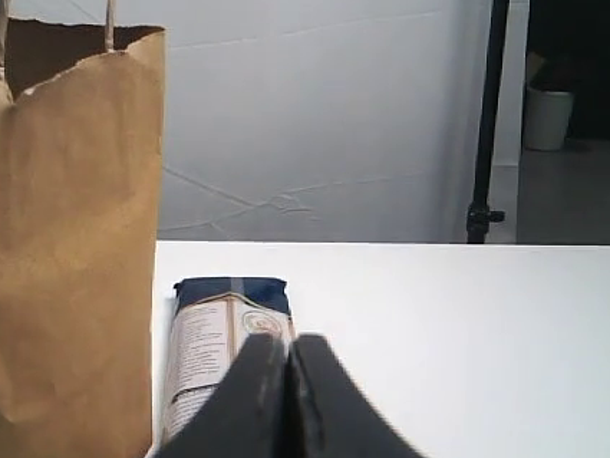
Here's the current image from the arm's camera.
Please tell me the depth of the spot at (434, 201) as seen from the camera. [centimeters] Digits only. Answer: 92.3
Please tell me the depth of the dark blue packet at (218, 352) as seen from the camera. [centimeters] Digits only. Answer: 46.9
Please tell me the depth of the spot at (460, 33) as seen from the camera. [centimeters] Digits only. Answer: 83.9
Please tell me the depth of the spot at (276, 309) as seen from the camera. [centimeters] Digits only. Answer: 54.5
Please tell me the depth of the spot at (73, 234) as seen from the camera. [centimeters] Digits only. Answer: 27.1
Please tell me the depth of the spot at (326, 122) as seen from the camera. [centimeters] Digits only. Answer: 87.4
